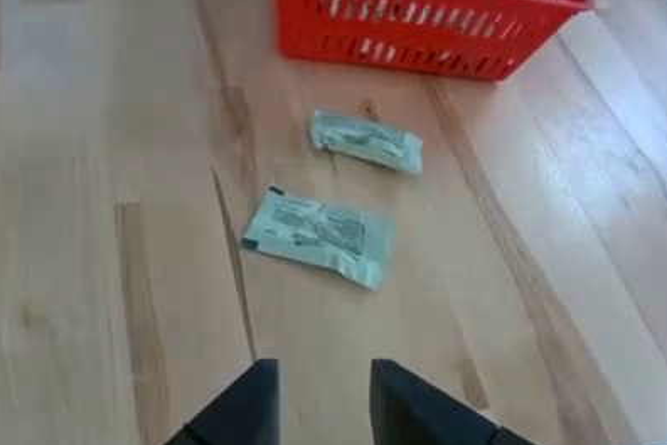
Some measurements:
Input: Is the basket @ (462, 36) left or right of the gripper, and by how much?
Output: right by 7.5 centimeters
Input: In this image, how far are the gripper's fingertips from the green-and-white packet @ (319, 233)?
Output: about 13.0 centimeters
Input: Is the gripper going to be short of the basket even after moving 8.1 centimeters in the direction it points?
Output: yes
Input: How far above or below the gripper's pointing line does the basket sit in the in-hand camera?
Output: up by 8.0 centimeters
